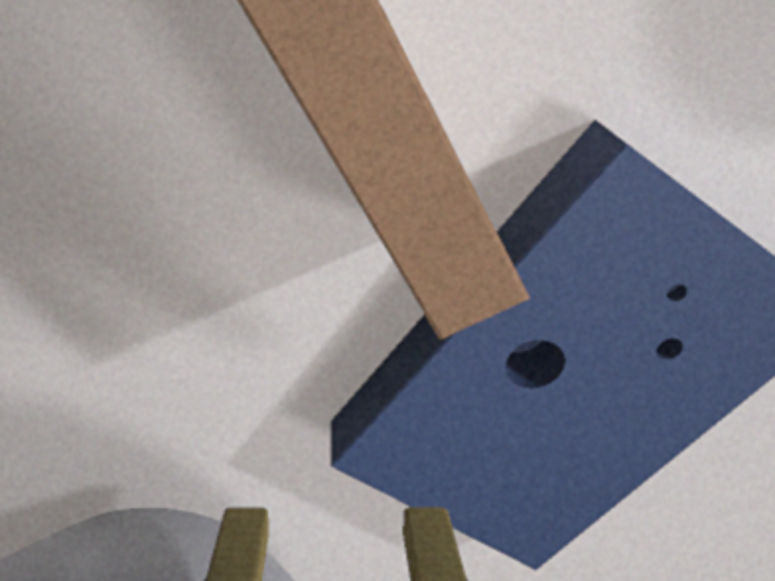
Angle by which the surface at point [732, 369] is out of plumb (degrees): 90
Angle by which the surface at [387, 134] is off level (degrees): 0
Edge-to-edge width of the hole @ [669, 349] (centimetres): 0.6
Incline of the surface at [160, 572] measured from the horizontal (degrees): 65
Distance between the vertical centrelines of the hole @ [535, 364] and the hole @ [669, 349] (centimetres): 3.0
